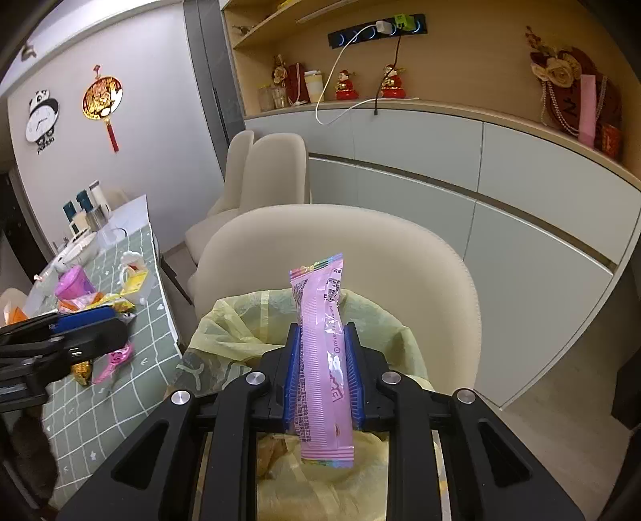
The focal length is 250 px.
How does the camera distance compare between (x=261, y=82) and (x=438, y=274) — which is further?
(x=261, y=82)

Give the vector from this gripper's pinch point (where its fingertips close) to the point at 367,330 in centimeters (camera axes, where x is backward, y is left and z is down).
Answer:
(-10.6, -4.4, 2.2)

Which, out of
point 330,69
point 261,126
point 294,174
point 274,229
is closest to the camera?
point 274,229

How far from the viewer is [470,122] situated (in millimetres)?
402

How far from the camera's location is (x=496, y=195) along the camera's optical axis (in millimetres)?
447

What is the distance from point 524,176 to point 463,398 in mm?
545

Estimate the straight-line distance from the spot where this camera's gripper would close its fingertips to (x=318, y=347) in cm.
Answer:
2.3

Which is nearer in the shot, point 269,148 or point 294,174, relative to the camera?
point 294,174

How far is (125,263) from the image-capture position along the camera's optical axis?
13.87 inches

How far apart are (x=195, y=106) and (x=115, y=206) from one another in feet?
3.562

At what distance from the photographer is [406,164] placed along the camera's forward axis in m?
0.613

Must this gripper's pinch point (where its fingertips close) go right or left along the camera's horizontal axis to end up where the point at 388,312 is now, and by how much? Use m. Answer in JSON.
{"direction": "right", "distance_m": 0.065}

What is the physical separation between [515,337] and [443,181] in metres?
0.508

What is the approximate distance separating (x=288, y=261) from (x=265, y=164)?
69.8 cm

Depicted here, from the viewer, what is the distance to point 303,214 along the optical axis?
268 millimetres

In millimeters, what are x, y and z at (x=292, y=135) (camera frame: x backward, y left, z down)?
(-731, 96, -444)

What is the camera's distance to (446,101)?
2.029 ft

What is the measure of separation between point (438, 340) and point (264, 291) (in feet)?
0.621

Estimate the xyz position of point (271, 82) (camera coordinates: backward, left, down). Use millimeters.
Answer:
(-1129, 290, -1100)

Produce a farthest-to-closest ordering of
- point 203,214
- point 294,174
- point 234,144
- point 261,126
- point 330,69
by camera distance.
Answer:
point 203,214
point 234,144
point 261,126
point 330,69
point 294,174

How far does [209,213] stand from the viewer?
4.709 ft

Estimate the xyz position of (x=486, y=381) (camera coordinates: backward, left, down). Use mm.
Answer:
(-732, -642, 433)

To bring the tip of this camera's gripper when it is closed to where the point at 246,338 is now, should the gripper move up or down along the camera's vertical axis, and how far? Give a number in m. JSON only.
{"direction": "down", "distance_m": 0.035}

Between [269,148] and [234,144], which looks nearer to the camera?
[269,148]

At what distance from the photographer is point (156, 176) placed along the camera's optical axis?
1669 millimetres

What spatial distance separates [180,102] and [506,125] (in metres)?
2.221

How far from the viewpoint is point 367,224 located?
243 millimetres
